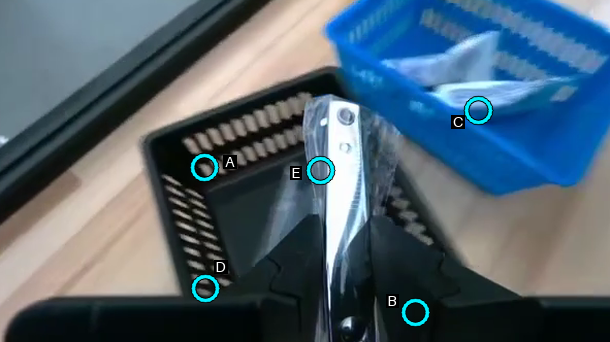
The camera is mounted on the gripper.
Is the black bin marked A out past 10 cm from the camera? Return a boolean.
True

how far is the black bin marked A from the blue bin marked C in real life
17.2 cm.

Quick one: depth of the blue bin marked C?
20.5 cm.

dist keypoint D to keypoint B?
11.2 cm.

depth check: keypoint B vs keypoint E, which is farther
Keypoint E.

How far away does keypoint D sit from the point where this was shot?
15.1 cm.

